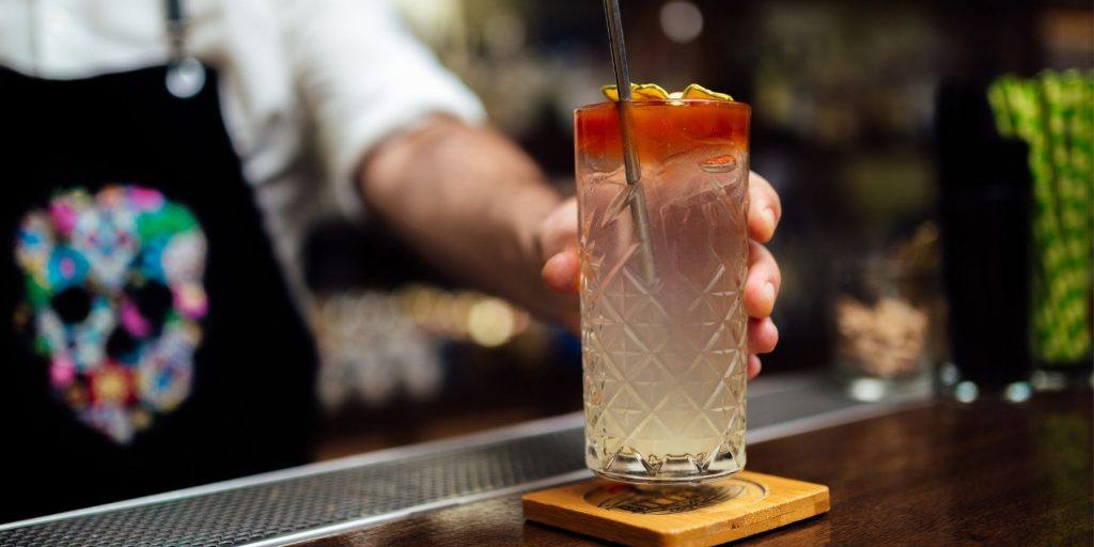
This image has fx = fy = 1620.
<question>please estimate depth for the cocktail in glass
Options: 65.8cm | 140.1cm</question>
<answer>65.8cm</answer>
<question>Please tell me the depth of the spot at 703,433 as seen from the camera.
Options: 66.1cm | 121.3cm</question>
<answer>66.1cm</answer>
<question>how far is the citrus garnish at 663,94 from the cocktail in glass at 663,290 in real life
Options: 14.6cm | 49.3cm | 26.8cm | 7.9cm</question>
<answer>7.9cm</answer>
<question>Please tell me the depth of the citrus garnish at 663,94 as seen from the camera.
Options: 35.6cm | 64.8cm</question>
<answer>64.8cm</answer>
<question>I'd like the distance from the camera to the spot at 706,318.
Options: 105.0cm | 66.2cm</question>
<answer>66.2cm</answer>
<question>Judging from the image, how far is the spot at 706,318 from the spot at 718,216?
Options: 4.2cm | 6.7cm | 10.5cm</question>
<answer>4.2cm</answer>
<question>What's the camera depth reading for the spot at 718,216?
Options: 66.3cm | 428.3cm | 230.0cm | 123.5cm</question>
<answer>66.3cm</answer>
<question>How far does the camera sit from the spot at 678,315?
Options: 65.8cm | 33.7cm | 17.3cm</question>
<answer>65.8cm</answer>
